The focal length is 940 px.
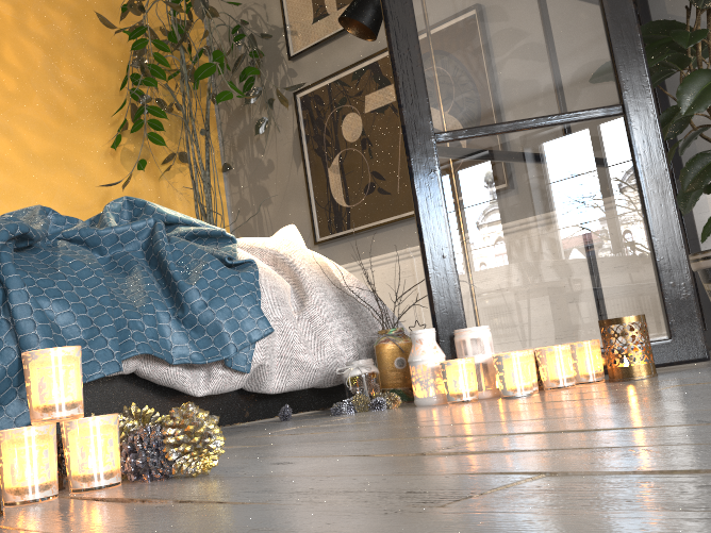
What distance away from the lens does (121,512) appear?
3.41ft

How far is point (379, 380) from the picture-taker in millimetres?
2447

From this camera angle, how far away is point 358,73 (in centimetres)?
451

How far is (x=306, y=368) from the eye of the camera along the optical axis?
249cm

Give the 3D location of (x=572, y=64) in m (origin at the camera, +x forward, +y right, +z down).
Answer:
(2.44, 0.56, -0.52)

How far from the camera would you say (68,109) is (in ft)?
15.5

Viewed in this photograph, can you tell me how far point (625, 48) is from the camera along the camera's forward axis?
95.4 inches

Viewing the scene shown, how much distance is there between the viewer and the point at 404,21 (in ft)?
8.06

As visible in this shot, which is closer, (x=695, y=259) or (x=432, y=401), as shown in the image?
(x=432, y=401)

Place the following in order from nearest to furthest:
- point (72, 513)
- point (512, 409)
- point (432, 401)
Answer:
point (72, 513)
point (512, 409)
point (432, 401)

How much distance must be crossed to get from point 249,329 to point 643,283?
3.22 feet

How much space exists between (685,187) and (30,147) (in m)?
3.15

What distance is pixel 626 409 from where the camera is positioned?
1.45 m

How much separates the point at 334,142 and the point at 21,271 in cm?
268

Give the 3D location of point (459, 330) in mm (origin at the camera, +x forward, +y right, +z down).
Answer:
(2248, 242, 148)

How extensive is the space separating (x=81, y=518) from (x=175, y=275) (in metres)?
1.38

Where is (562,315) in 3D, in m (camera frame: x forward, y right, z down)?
(2.38, 0.51, 0.12)

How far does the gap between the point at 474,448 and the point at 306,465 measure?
0.75 ft

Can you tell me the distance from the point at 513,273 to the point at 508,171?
0.26 meters

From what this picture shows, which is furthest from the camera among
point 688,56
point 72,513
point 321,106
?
point 321,106

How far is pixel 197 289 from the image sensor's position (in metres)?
2.36

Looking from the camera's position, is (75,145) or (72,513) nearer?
(72,513)

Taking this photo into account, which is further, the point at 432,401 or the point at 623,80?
the point at 623,80
